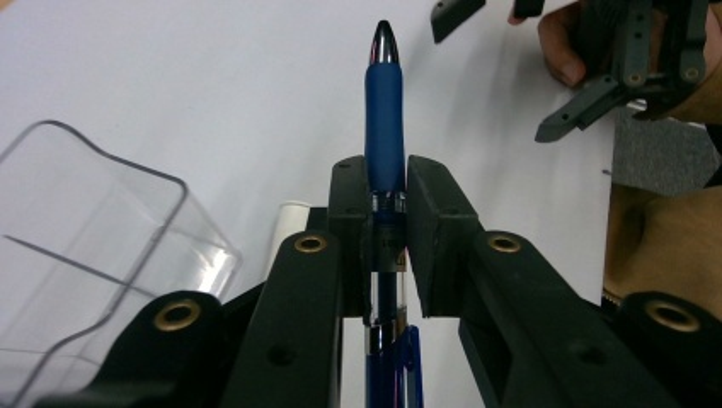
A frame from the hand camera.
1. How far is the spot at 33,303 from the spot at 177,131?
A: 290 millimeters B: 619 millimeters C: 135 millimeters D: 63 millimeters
C
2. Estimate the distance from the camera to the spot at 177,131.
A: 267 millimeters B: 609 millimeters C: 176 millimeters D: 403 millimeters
A
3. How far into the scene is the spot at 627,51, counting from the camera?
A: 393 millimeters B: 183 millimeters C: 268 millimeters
B
